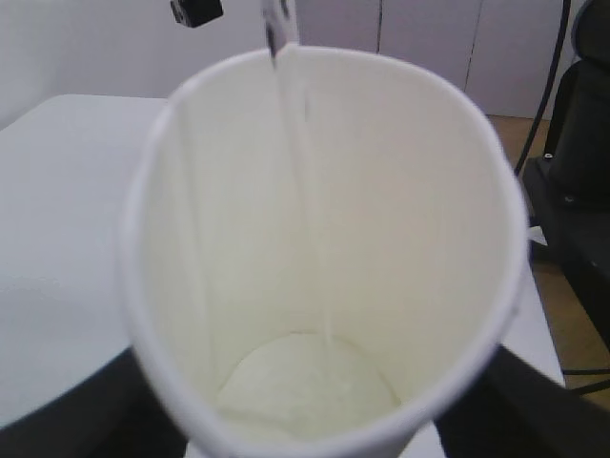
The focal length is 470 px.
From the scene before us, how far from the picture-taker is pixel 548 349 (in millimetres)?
328

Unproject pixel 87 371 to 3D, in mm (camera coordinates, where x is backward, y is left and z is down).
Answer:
(-318, 146, 106)

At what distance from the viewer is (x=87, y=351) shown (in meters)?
0.332

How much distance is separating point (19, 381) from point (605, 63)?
497 mm

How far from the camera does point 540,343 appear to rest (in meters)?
0.333

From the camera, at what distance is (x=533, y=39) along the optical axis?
1.970 meters

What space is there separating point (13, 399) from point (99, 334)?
0.063 metres

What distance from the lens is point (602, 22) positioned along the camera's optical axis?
0.382m

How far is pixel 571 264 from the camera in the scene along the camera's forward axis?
38.9 centimetres

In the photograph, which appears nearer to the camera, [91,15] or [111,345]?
[111,345]

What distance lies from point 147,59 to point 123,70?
0.135ft

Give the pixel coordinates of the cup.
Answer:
(400,191)

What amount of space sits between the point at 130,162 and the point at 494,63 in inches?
75.73

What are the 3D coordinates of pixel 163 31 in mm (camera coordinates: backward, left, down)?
(-707, 212, -273)

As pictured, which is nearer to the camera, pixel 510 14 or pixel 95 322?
pixel 95 322

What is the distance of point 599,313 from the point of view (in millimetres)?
362

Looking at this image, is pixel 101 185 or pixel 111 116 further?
pixel 111 116

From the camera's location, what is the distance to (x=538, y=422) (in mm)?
63

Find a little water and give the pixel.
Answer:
(305, 382)
